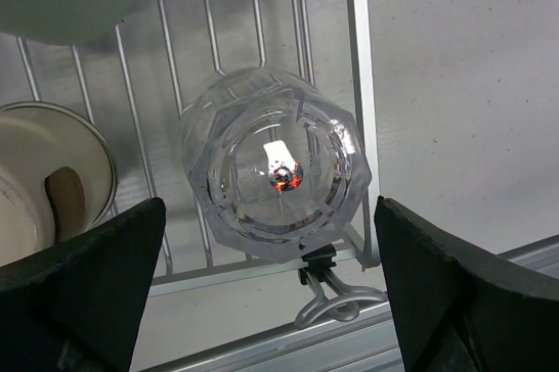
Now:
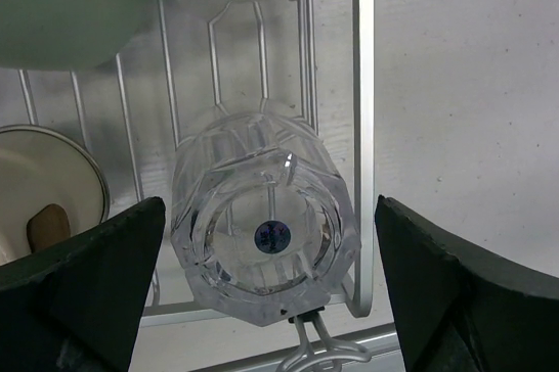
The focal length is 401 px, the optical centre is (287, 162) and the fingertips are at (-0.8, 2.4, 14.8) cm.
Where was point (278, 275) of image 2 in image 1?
[293, 213]
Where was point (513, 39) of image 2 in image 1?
out of view
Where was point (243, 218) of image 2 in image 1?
[256, 157]
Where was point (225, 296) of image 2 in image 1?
[243, 237]
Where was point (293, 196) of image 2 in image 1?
[302, 135]
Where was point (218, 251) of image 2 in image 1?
[234, 191]
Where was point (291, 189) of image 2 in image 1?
[300, 125]
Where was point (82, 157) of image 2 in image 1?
[89, 131]
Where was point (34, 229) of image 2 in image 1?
[51, 185]
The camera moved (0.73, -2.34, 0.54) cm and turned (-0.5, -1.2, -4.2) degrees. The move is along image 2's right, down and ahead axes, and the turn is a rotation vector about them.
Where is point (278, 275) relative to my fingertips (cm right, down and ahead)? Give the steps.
Match in image 1: (293, 213)
Lens distortion: small
With the camera's turn undone = (293, 213) rotated by (0.5, 1.2, 4.2) degrees = (298, 210)
Disparity in y = 210 − 275 = -65 px
Pixels from centre = 210 − 162 = 48 px
Depth = (focal length × move down − pixels from centre × move ahead) ÷ disparity = (401 × (-2.34) − 48 × 0.54) ÷ (-65) = (-938.34 − 25.92) ÷ (-65) = -964.26 ÷ (-65) = 14.8 cm
Right of the camera = (x − centre x) × depth ÷ focal length = (278 − 287) × 14.8 ÷ 401 = -0.3 cm
Down from the camera = (y − centre y) × depth ÷ focal length = (275 − 162) × 14.8 ÷ 401 = 4.2 cm
From the fingertips = (right, down, depth) − fingertips = (-0.3, 4.2, 14.8) − (-0.8, 2.4, 14.8) = (0.5, 1.8, 0.0) cm
Between the fingers? maybe
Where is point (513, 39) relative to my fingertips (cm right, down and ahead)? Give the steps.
Match in image 1: out of view, so can't triangulate
Estimated depth ≈ 27.5 cm
Right of the camera ≈ 15.7 cm
Down from the camera ≈ -8.6 cm
From the fingertips = (right, down, depth) − fingertips = (15.7, -8.6, 27.5) − (-0.8, 2.4, 14.8) = (16.5, -11.0, 12.7) cm
Between the fingers? no
